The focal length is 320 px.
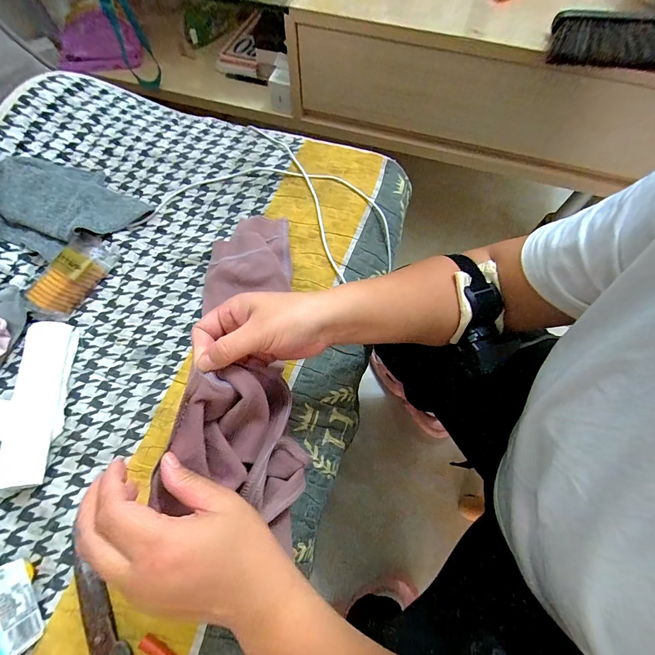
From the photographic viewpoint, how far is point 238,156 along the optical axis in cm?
51.9

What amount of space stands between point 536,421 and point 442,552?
546 mm

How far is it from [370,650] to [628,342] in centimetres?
26.7

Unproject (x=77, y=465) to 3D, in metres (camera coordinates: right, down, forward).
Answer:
(-0.284, 0.157, 0.368)

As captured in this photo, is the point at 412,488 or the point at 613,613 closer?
the point at 613,613

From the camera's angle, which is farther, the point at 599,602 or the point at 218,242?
the point at 218,242

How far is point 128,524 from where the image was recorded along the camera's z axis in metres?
0.182

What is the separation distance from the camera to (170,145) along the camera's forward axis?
539 millimetres

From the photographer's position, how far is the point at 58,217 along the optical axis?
47.4cm

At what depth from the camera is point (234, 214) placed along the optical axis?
482 millimetres

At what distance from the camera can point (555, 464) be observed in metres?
0.248

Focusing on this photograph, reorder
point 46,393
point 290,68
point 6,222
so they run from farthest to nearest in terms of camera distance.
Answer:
point 290,68, point 6,222, point 46,393

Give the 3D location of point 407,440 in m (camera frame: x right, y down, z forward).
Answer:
(0.186, 0.264, 0.754)

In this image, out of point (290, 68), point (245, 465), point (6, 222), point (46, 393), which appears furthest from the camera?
point (290, 68)

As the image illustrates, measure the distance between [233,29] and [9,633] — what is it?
1.054 metres

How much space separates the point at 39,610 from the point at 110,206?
487mm

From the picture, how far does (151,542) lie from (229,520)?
0.142ft

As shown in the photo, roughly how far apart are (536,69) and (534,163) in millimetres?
174

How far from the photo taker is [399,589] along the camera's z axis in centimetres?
61.8

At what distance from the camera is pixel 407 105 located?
0.663 m

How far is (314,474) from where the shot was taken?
0.383 meters

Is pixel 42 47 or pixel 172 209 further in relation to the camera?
pixel 42 47

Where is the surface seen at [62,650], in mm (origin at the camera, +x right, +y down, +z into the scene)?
(-238, 289, 290)
